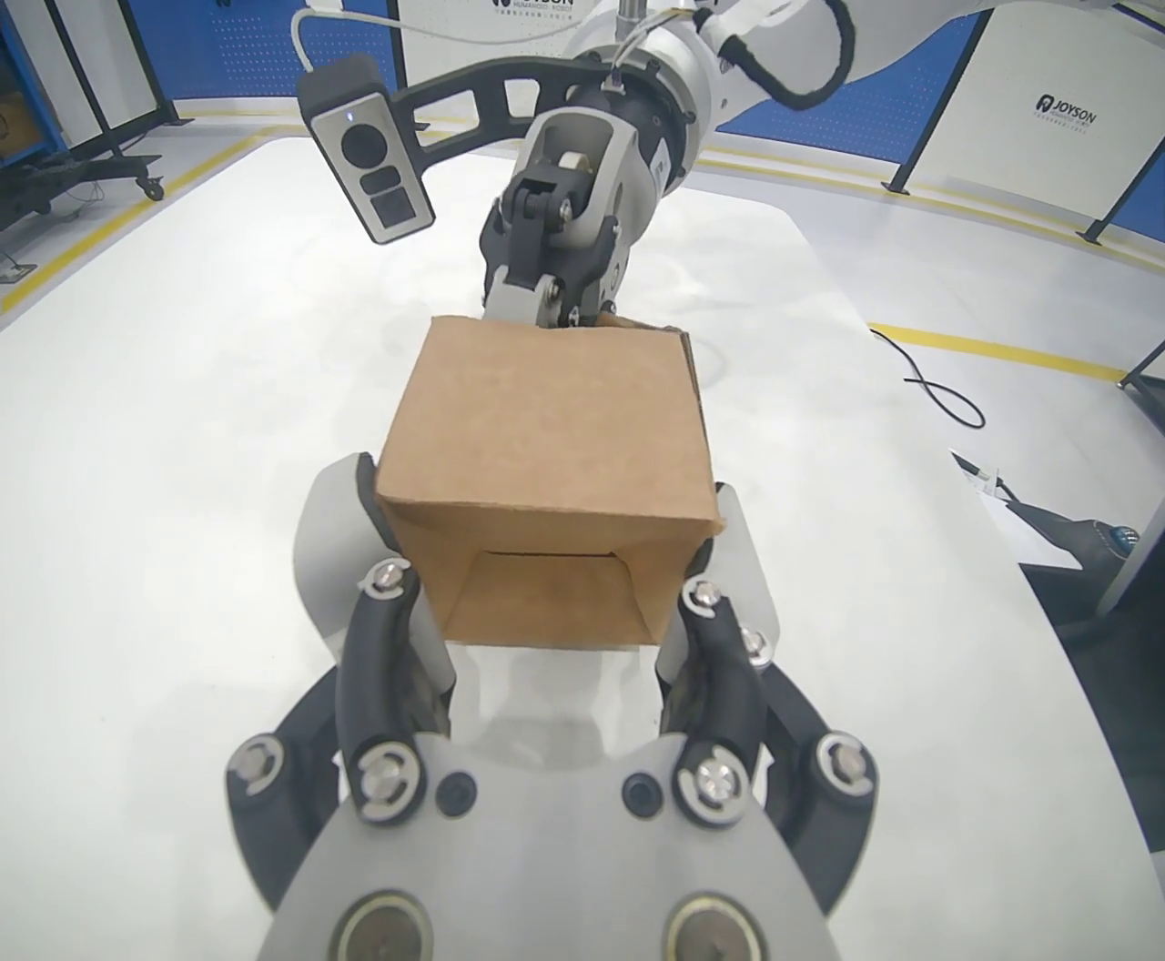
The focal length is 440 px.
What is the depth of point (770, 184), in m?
2.356
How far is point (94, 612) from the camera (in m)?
0.149
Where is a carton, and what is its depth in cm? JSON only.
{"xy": [545, 418], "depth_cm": 11.0}
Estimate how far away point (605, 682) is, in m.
0.156
